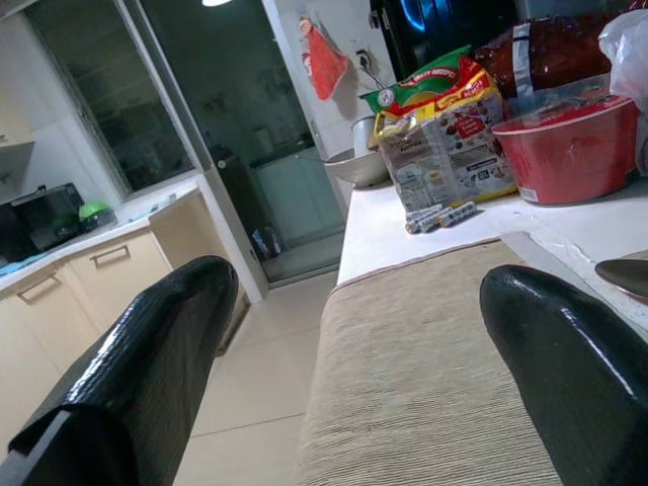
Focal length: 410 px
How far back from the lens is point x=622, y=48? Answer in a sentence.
In this image, the depth of point x=622, y=48 is roughly 13.2 in.
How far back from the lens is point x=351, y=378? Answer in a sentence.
In this image, the depth of point x=351, y=378 is roughly 10.5 in.
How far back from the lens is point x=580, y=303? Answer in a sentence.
In this image, the depth of point x=580, y=303 is roughly 2.8 in.
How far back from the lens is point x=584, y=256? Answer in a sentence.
In this image, the depth of point x=584, y=256 is roughly 12.1 in.
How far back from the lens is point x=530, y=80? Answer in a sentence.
In this image, the depth of point x=530, y=80 is roughly 18.4 in.
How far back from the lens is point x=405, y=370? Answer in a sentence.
In this image, the depth of point x=405, y=370 is roughly 10.1 in.
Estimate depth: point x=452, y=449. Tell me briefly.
The camera depth at point x=452, y=449 is 7.6 in.
